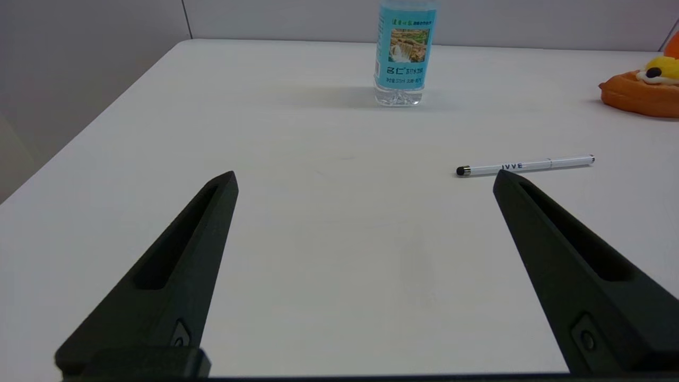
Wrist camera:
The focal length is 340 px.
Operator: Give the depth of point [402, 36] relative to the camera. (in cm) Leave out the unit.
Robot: 35.2
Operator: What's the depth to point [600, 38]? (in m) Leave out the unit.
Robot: 0.570
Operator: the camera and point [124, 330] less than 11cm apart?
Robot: yep
